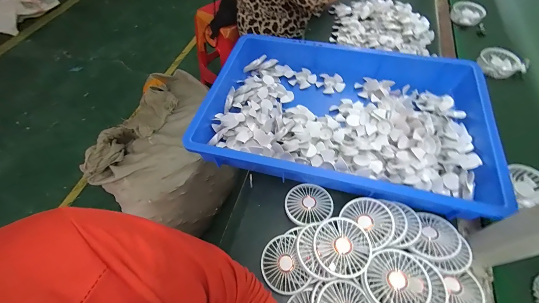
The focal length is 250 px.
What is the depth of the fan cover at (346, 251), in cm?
39.7
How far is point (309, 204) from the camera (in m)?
0.463
